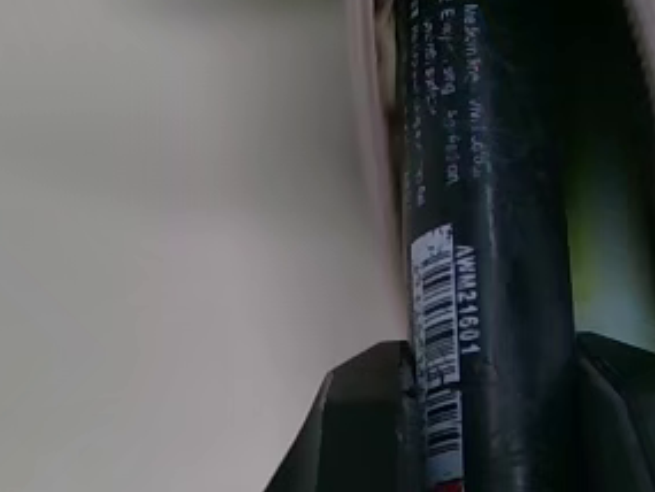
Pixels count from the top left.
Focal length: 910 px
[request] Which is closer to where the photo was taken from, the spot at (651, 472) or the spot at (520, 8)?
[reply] spot at (651, 472)
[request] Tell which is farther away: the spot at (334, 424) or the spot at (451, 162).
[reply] spot at (451, 162)
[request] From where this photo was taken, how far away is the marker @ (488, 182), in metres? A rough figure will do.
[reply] 0.10
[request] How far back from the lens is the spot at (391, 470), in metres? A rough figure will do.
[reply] 0.07
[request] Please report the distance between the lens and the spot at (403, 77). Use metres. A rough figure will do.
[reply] 0.11
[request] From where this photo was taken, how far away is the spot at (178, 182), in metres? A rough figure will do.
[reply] 0.16
